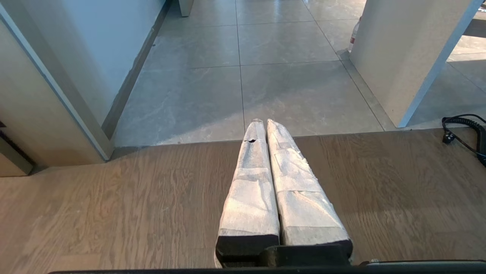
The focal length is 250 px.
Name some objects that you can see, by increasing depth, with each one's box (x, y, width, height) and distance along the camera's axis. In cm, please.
wooden door: [0, 21, 104, 145]; 79.2 cm
black coiled cable: [442, 114, 44, 53]; 97.6 cm

